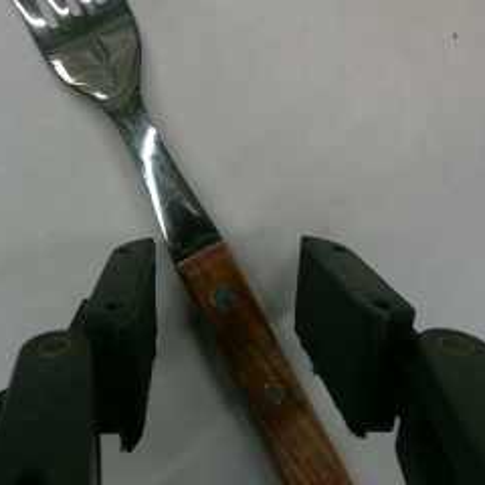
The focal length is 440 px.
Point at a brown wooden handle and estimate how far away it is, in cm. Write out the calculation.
Pixel: (304, 451)
Edge pixels: (241, 385), (286, 361)
Size in pixels = √((286 − 241)² + (385 − 361)²) = 51 px
True size ≈ 1.2 cm
Depth = focal length × true size / size in pixels = 440 × 1.2 / 51 = 10.4 cm
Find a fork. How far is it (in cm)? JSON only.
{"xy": [85, 39], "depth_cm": 10.2}
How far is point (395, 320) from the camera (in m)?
0.07
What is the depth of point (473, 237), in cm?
11.5
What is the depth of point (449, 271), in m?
0.12
